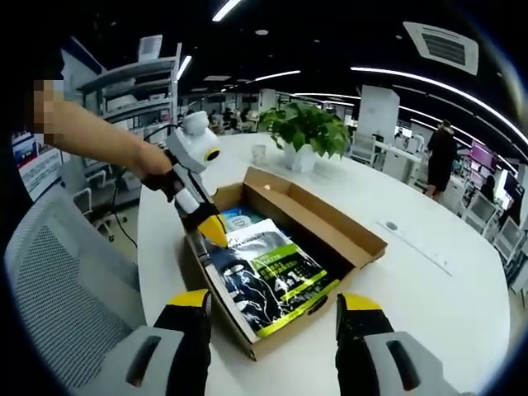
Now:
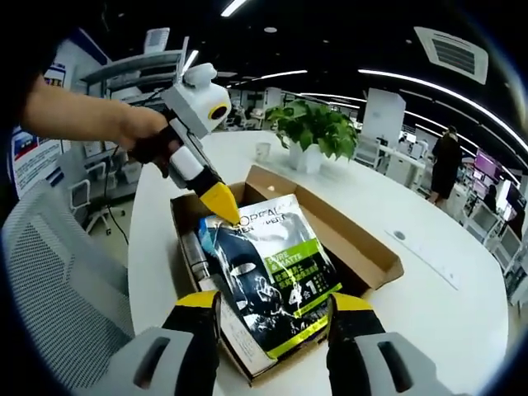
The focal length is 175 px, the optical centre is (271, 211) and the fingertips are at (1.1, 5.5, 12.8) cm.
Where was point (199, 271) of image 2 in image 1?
[204, 260]
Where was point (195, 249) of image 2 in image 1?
[200, 244]
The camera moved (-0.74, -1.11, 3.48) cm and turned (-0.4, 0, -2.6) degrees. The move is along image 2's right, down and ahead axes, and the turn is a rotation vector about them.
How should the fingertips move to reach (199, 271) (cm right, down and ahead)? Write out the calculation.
In image 1: (204, 260)
Lens distortion: too large to triangulate
Depth by eye ≈ 22.4 cm
Right of the camera ≈ -10.2 cm
Down from the camera ≈ 8.5 cm
From the fingertips = (right, down, depth) - fingertips = (-10.2, 8.5, 22.4) - (1.1, 5.5, 12.8) = (-11.3, 3.0, 9.6) cm
Would closing now pinch that exact spot? no
